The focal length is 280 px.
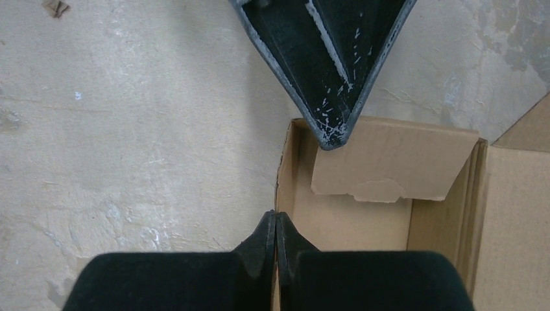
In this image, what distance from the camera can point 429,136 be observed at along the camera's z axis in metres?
0.150

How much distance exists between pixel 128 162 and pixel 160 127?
0.033m

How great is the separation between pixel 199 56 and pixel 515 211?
212mm

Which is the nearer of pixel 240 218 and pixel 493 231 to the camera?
pixel 493 231

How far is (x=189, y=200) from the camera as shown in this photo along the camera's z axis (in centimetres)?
19.6

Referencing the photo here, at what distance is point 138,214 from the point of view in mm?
194

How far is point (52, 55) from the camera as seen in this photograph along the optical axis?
0.185m

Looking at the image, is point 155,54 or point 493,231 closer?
point 493,231

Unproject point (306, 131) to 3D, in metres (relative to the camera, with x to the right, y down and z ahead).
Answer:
(0.018, -0.019, 0.195)

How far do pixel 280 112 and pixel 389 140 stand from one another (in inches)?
3.08

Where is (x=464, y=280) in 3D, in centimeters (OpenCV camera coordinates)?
(10.3, 6.8, 15.5)

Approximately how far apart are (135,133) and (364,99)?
0.152 m

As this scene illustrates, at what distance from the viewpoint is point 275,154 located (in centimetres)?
19.8

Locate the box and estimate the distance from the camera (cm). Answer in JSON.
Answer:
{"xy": [353, 217], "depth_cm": 20.4}

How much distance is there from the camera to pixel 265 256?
8.2cm

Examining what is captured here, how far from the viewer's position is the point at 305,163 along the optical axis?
19.8 centimetres

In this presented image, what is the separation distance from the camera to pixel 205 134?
19.4 centimetres
